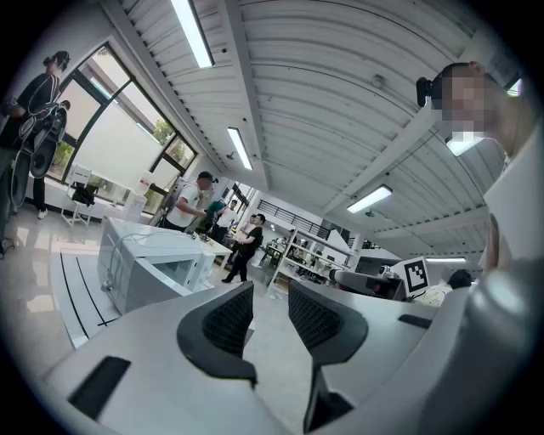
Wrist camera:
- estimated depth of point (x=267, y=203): 199 in
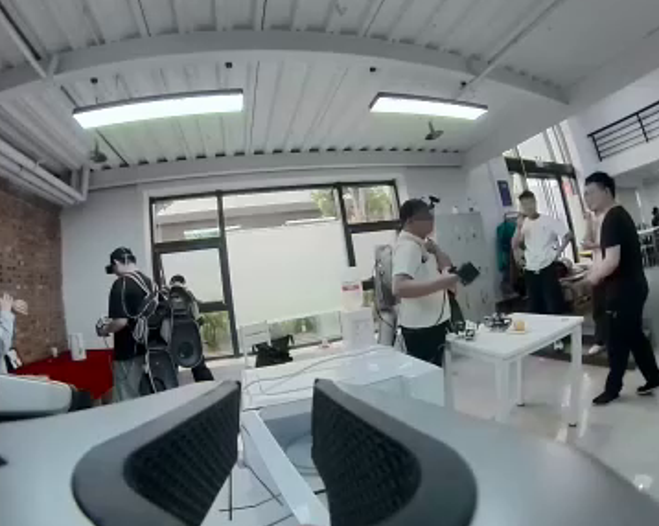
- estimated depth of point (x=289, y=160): 133 in
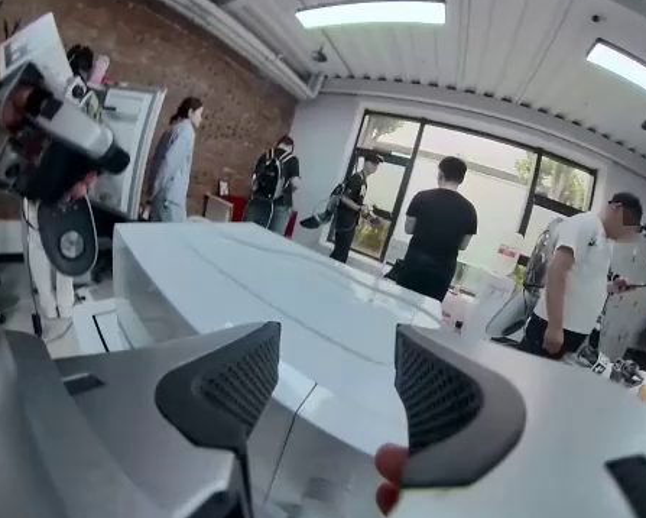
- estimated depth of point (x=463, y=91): 75 in
